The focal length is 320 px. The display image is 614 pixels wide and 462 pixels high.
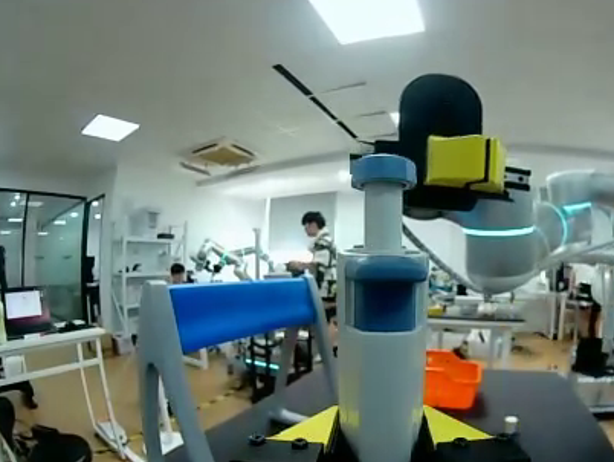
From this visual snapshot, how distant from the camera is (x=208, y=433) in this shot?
1.529 ft

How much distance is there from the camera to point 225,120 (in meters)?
3.388

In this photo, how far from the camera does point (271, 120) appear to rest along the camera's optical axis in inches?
135.19

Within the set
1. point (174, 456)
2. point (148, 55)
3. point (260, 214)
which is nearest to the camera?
point (174, 456)

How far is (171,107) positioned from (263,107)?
37.71 inches

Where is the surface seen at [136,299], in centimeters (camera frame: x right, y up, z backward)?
(-252.1, -84.5, -419.3)

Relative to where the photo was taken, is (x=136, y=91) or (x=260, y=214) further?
(x=260, y=214)

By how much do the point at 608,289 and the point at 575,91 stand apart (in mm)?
1753

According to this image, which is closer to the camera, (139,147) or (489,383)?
(489,383)

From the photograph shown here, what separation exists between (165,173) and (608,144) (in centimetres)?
632.9

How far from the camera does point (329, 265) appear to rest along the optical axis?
117.17 inches

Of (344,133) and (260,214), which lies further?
(260,214)

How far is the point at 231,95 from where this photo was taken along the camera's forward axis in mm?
2869

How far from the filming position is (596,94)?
5.969ft

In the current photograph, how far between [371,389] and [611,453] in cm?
53.8

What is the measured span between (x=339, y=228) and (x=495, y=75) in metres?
4.165

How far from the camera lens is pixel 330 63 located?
2364 mm

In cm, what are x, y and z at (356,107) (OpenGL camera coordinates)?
(44.4, 125.8, -310.6)

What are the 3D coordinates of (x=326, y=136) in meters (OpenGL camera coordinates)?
(0.196, 1.163, -3.902)

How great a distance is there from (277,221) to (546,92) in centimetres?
532.3

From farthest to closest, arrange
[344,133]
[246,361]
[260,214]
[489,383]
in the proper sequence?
1. [260,214]
2. [344,133]
3. [246,361]
4. [489,383]

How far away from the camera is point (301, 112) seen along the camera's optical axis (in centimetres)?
327.1

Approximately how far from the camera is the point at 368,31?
6.034 feet
